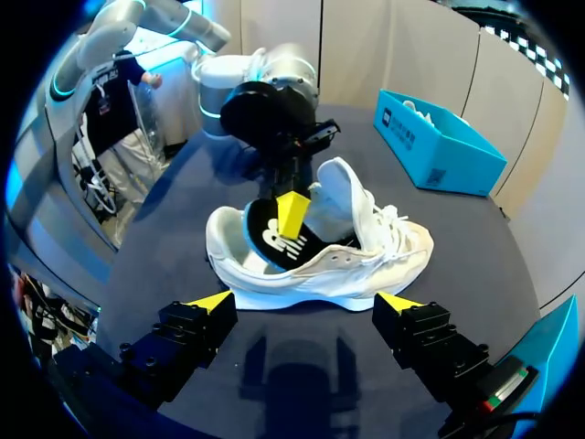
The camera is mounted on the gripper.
Q1. I'd like to know the distance between pixel (x=443, y=293) and the shoe at (x=365, y=265).
A1. 17.9 centimetres

Q2. how far is it pixel (x=165, y=240) to pixel (x=425, y=91)
A2. 205.2 centimetres

Q3. Which is nearer to us in this shot, pixel (x=425, y=91) or the shoe at (x=365, y=265)?
A3. the shoe at (x=365, y=265)

Q4. What's the range from the camera to pixel (x=443, y=293)?
A4. 22.8 centimetres

Q5. What's the difference between how far pixel (x=165, y=240) is and how far pixel (x=182, y=287) is from the camera?
A5. 4.8 centimetres

Q6. Which is farther away in this picture, pixel (x=380, y=119) or pixel (x=449, y=232)?
A6. pixel (x=380, y=119)

Q7. does the camera sit more than 15 centimetres from pixel (x=465, y=198)
(Y/N)
A7. Y

Q8. What's the spatial distance between pixel (x=380, y=119) and pixel (x=449, y=232)?
A8. 42.5 centimetres

